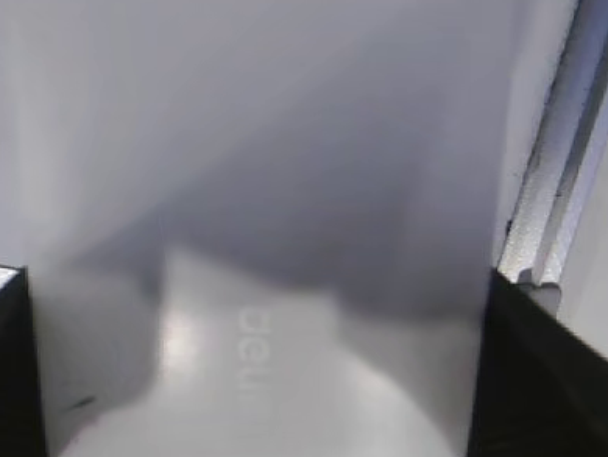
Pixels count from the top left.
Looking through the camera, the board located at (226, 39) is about 9 centimeters away.
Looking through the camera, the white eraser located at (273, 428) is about 11 centimeters away.
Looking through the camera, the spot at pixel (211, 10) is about 9 centimeters away.
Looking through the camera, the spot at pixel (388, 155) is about 9 centimeters away.
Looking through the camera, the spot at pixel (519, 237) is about 24 centimeters away.
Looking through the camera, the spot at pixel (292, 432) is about 11 centimeters away.
